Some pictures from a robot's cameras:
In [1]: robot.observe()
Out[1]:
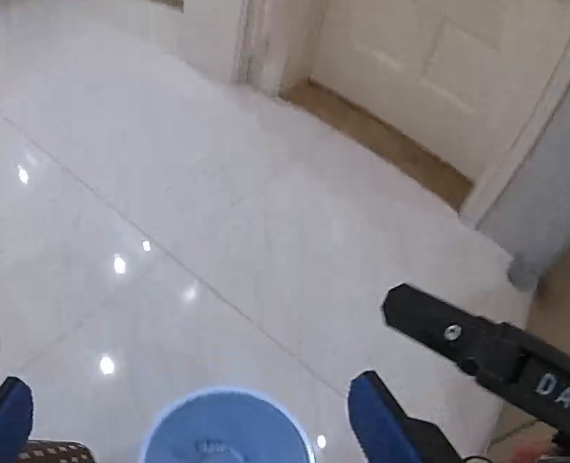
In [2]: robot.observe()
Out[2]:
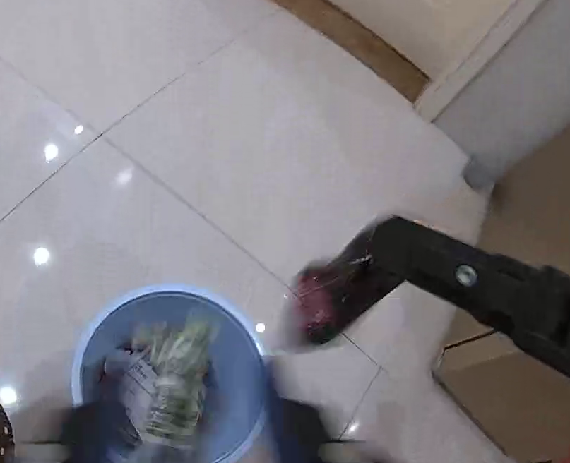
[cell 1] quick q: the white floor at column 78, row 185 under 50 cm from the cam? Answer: No.
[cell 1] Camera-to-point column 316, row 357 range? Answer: 96.2 cm.
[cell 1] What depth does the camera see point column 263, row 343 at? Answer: 95.2 cm.
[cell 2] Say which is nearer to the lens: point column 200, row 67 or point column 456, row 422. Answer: Point column 456, row 422.
